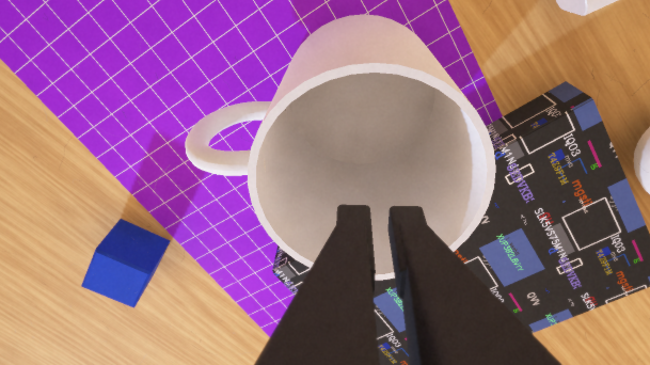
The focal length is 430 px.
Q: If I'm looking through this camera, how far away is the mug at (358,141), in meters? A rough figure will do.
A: 0.26
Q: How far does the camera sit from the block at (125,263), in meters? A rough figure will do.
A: 0.27
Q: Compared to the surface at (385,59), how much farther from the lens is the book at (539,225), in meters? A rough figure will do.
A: 0.11
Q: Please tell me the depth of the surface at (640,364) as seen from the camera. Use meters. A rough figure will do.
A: 0.35
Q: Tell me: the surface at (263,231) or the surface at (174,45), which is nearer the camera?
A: surface at (174,45)
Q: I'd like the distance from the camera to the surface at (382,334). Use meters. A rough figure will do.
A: 0.30
